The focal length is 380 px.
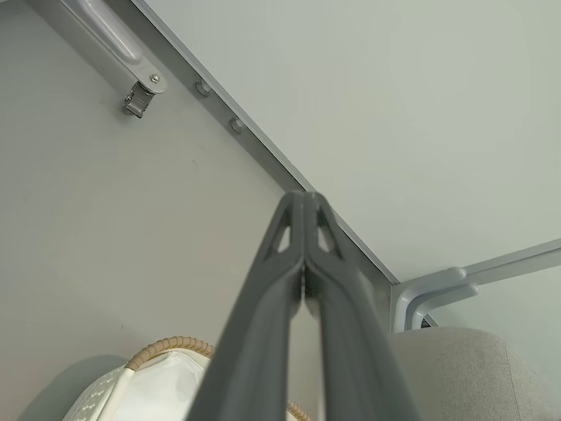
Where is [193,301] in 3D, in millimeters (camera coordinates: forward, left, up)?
(556, 123, -129)

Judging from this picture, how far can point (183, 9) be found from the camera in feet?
1.883

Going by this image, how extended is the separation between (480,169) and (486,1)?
0.920 ft

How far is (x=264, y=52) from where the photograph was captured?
0.591 metres

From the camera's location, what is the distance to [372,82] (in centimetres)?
58.5

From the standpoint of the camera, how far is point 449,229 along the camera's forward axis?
0.755 meters

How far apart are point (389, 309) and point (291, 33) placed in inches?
25.86

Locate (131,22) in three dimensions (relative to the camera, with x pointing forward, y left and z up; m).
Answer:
(0.630, 0.255, 0.322)

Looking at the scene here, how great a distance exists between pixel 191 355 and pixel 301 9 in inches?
18.69

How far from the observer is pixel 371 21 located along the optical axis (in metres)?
0.521

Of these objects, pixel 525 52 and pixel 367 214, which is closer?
pixel 525 52

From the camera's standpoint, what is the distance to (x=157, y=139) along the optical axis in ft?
1.995

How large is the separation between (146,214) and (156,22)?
1.036 ft

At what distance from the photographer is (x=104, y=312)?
0.462 m

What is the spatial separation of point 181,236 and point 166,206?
5.1 cm

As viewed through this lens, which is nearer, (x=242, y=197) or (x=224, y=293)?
(x=224, y=293)

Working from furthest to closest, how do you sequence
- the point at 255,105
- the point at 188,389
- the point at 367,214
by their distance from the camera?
the point at 367,214, the point at 255,105, the point at 188,389

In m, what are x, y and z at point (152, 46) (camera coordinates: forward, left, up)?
(0.649, 0.223, 0.286)

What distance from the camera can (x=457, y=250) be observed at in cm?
78.9

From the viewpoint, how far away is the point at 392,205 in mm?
748

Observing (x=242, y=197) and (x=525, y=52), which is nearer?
(x=525, y=52)

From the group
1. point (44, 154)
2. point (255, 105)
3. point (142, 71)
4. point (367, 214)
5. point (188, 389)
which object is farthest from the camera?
point (367, 214)

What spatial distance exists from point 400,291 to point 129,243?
623mm
